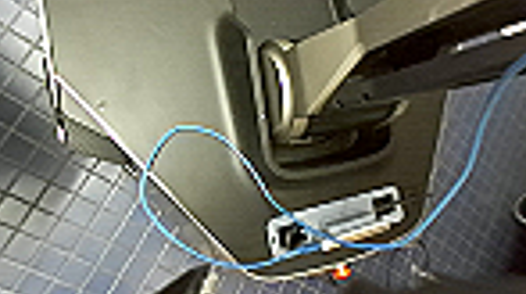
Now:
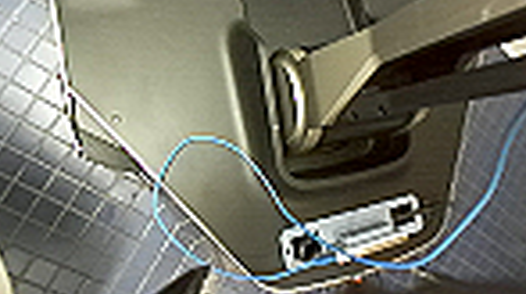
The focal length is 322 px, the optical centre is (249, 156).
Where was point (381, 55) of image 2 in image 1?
[365, 44]
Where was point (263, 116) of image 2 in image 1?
[249, 105]
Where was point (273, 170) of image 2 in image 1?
[259, 158]
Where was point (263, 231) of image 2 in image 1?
[249, 221]
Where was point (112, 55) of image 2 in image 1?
[99, 43]
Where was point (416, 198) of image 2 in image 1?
[397, 190]
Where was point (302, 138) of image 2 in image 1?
[288, 127]
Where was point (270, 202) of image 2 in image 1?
[256, 192]
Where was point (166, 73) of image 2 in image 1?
[154, 63]
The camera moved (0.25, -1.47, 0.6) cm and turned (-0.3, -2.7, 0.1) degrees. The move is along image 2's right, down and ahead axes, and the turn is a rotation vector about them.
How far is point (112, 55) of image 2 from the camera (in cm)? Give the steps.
In image 1: (99, 43)
Lens distortion: small
With the camera's turn undone = (99, 43) rotated by (0.3, 2.7, -0.1) degrees = (117, 44)
Shift in y = 44 - 55 = -11 px
Pixels from centre = 44 - 156 = -112 px
Depth = (focal length · move down - pixels from centre · move ahead) / shift = (322 · (-1.47) - (-112) · 0.6) / (-11) = (-473.34 - (-67.2)) / (-11) = -406.14 / (-11) = 36.9 cm
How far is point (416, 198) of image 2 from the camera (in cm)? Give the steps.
In image 1: (397, 190)
Lens distortion: small
With the camera's turn undone = (397, 190) rotated by (0.3, 2.7, -0.1) degrees = (416, 189)
Shift in y = 189 - 198 = -9 px, too small to triangulate
Depth by eye ≈ 47.3 cm
